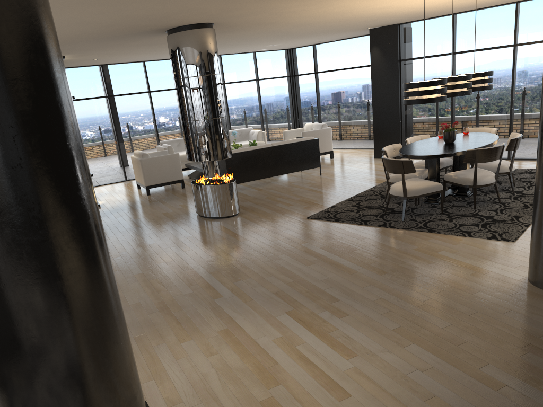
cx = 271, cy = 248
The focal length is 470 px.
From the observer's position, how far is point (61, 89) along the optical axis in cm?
194

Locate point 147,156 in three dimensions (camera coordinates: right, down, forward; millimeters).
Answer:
(-2508, -1870, 9481)

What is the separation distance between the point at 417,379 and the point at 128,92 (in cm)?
1046

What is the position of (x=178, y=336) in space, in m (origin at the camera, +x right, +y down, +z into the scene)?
(-0.76, 0.72, 3.82)

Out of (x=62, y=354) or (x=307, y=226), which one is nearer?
(x=62, y=354)

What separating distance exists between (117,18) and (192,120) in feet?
5.98

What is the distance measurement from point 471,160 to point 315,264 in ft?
8.67

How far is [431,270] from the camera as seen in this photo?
450cm

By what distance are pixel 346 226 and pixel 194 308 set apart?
8.62ft

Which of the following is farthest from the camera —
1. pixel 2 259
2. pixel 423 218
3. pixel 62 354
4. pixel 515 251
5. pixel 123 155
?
pixel 123 155

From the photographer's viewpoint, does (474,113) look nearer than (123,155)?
Yes

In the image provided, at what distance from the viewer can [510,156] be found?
895 cm

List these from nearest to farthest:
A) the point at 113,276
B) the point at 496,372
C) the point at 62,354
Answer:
the point at 62,354
the point at 113,276
the point at 496,372

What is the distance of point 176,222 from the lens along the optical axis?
24.0 ft

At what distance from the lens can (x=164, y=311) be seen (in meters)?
4.29

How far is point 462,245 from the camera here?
16.5ft

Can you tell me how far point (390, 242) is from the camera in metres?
5.36

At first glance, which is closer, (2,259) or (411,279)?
(2,259)

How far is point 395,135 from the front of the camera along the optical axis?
10.2 m

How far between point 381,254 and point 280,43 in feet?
24.7

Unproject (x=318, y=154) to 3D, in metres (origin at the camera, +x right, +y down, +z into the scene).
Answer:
(0.94, -1.89, 9.42)

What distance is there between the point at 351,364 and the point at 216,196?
14.5ft

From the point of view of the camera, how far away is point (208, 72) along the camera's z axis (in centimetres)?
650
